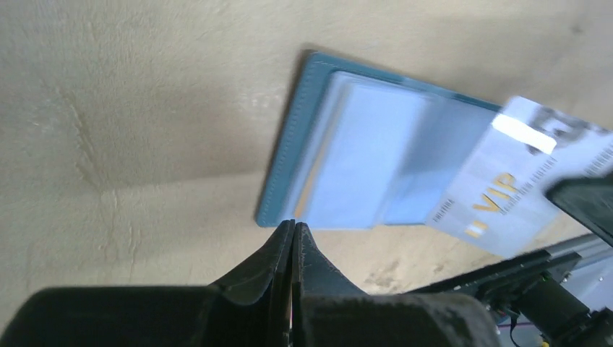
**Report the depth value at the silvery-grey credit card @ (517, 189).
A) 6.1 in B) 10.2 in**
A

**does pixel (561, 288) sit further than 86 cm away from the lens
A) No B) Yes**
A

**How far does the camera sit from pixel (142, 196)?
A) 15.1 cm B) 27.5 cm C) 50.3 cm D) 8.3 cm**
A

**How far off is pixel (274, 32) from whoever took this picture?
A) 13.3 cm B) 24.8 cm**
A

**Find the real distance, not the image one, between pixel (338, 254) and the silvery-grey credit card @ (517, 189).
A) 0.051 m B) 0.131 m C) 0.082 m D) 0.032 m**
B

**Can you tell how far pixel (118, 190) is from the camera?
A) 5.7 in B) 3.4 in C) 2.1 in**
A

